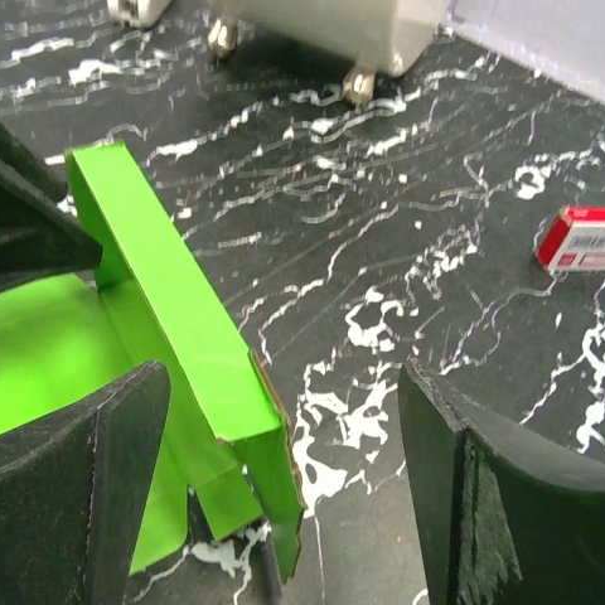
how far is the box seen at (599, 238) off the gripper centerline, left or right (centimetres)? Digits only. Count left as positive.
-18.3

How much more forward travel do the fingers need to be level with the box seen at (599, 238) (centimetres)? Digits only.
15.4

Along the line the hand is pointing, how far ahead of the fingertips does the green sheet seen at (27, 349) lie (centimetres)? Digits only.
6.9

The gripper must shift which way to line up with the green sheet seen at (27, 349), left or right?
left

